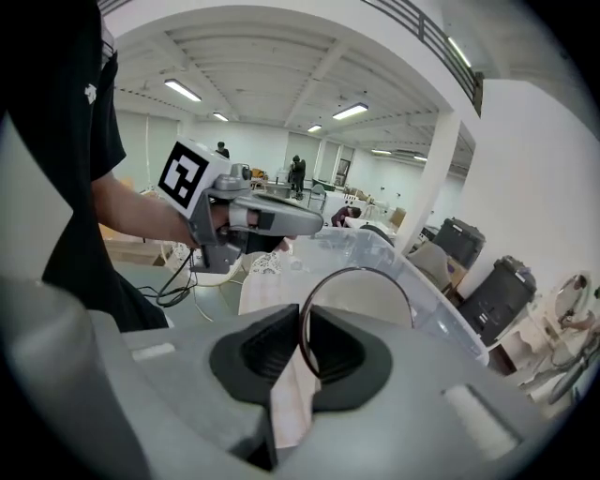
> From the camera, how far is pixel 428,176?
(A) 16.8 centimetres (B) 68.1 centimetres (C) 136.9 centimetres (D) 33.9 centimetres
C
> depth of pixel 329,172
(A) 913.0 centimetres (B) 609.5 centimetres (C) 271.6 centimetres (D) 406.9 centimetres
B
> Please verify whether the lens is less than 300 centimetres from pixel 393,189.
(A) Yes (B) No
B
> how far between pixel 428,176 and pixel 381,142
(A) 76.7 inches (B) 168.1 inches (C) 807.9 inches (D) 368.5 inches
B
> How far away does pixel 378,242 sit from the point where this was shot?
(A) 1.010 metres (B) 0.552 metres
B
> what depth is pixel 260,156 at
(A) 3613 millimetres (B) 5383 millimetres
B
